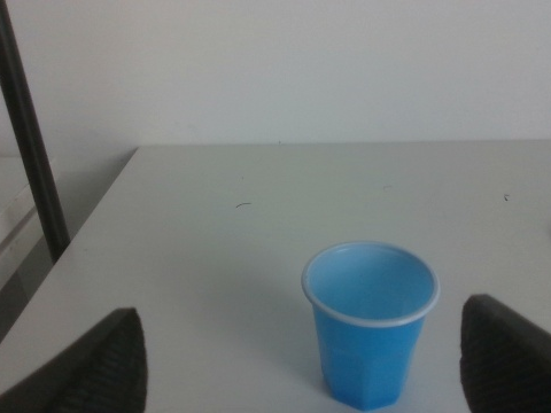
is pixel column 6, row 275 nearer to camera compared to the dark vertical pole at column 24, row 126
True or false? False
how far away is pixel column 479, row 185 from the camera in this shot 54.1 cm
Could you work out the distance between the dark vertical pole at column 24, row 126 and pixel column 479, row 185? 43.3 cm
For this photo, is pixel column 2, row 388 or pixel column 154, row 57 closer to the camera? Pixel column 2, row 388
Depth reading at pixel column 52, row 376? 8.8 cm
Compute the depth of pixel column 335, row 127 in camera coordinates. 64.3 cm
